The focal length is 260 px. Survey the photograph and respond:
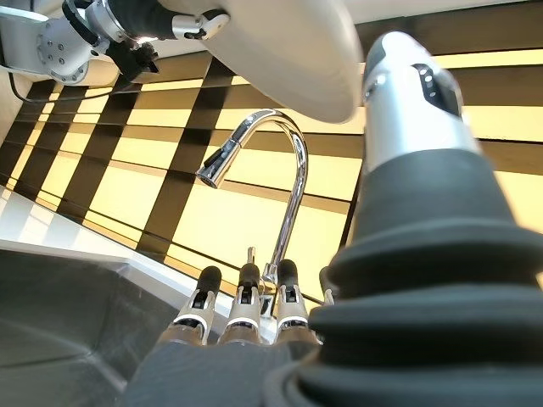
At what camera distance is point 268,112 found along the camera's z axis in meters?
0.449

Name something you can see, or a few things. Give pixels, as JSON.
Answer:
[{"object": "plate", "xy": [289, 43]}]

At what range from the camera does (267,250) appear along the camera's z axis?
66.2 cm

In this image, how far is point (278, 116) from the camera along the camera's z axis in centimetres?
46.1
